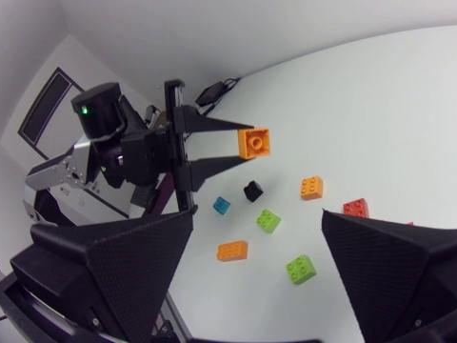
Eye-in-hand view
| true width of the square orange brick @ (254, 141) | 3.5 cm |
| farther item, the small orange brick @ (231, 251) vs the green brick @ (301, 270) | The small orange brick |
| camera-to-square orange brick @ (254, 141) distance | 24.9 cm |
